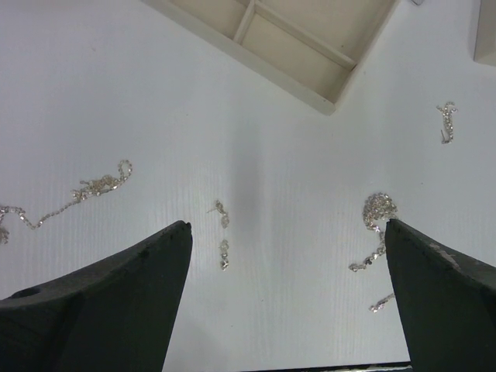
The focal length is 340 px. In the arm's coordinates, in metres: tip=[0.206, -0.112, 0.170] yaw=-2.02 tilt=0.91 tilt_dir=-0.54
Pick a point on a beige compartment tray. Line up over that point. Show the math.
Beige compartment tray: at (303, 40)
Spot straight below the gripper: (268, 211)
Offset right in the picture ~ 0.032 m
Offset up in the picture ~ 0.155 m
Picture right, in the arm's axes = (cos(yaw), sin(yaw)) = (cos(-2.02), sin(-2.02)) = (-0.434, -0.901)
Picture up, in the arm's axes = (-sin(yaw), cos(yaw)) = (0.901, -0.434)
Move = offset right * picture right + offset up * picture up = 0.032 * (-0.434, -0.901) + 0.155 * (0.901, -0.434) = (0.126, -0.096) m
Goal = tip + move = (0.206, -0.112) + (0.126, -0.096) = (0.332, -0.208) m
Distance to move = sqrt(0.126**2 + (-0.096)**2) = 0.158 m
Lined up to begin with (within 0.02 m)? 0.158 >= 0.02, so no
